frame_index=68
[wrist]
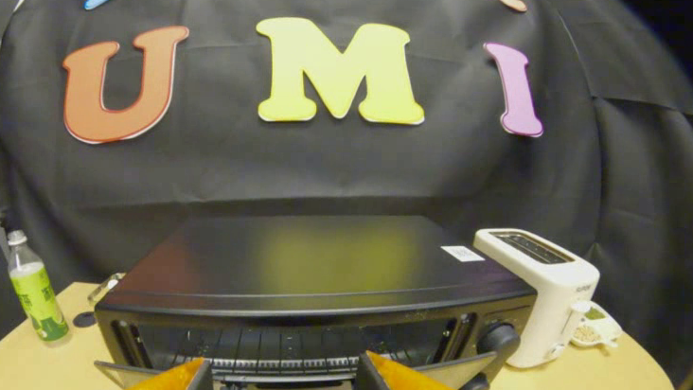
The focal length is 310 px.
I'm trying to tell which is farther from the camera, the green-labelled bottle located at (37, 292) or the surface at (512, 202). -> the surface at (512, 202)
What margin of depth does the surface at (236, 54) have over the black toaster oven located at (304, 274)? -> approx. 34.9 cm
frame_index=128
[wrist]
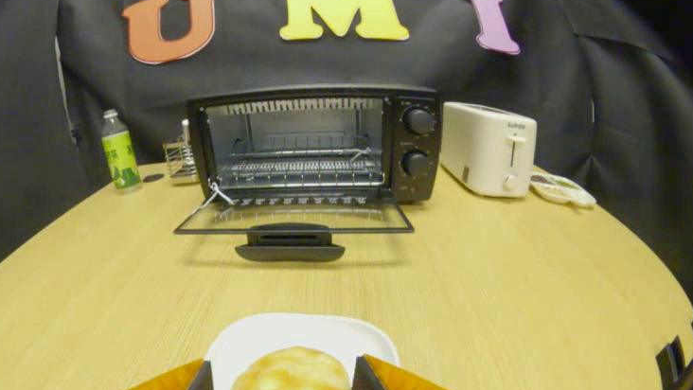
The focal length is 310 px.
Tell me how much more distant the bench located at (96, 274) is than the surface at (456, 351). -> approx. 6.6 cm
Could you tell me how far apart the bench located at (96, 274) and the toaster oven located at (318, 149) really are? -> approx. 44.3 cm
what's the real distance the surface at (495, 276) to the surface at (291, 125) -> approx. 46.2 cm
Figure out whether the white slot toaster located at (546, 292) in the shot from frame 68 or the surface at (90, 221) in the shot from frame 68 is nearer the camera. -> the white slot toaster located at (546, 292) in the shot from frame 68
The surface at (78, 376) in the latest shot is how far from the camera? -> approx. 13.1 cm
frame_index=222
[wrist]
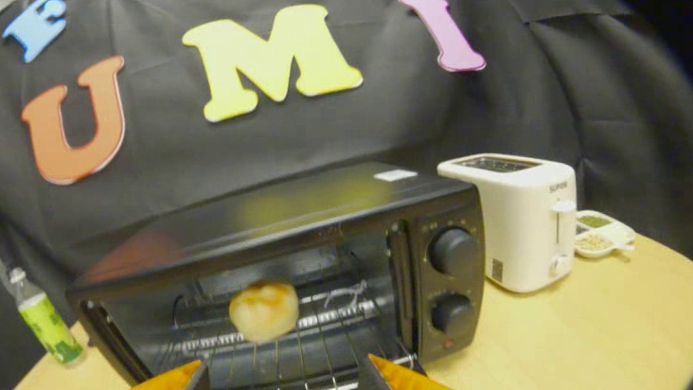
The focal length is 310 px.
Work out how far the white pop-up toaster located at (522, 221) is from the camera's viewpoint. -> approx. 31.1 cm
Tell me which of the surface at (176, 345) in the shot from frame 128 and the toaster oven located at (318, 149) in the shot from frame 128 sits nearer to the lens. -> the surface at (176, 345) in the shot from frame 128
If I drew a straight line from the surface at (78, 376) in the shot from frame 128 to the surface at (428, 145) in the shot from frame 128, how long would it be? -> approx. 48.1 cm
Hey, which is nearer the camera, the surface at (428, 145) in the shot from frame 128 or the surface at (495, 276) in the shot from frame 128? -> the surface at (495, 276) in the shot from frame 128
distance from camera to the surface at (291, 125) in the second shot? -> approx. 58.4 cm
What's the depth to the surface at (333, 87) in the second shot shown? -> approx. 36.5 cm
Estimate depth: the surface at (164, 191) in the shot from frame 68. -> approx. 51.3 cm
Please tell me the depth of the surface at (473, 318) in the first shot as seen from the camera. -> approx. 19.3 cm
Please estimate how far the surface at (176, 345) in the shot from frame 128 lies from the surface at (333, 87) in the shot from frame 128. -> approx. 35.9 cm
